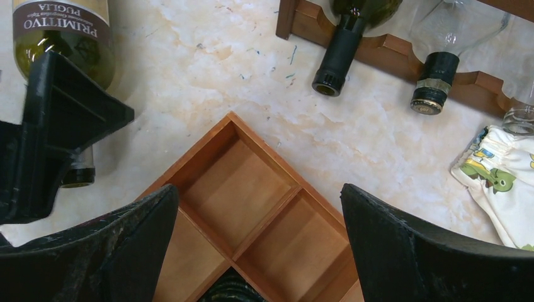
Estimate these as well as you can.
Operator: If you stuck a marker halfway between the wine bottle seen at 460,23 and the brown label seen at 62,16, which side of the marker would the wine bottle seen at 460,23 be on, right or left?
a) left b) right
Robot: b)
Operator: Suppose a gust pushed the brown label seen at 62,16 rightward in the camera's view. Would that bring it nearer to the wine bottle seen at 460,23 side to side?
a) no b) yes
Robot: b)
